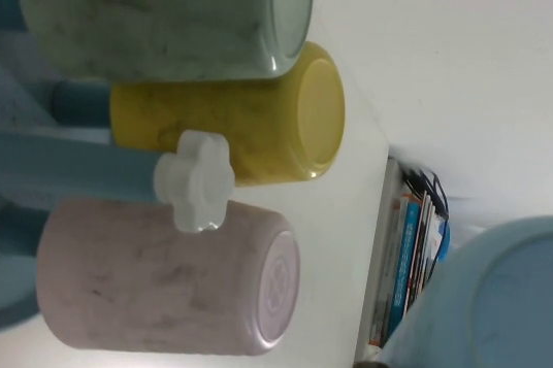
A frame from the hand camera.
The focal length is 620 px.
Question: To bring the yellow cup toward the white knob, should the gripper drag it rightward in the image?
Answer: No.

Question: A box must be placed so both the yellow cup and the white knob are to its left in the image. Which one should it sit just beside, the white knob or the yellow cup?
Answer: The yellow cup.

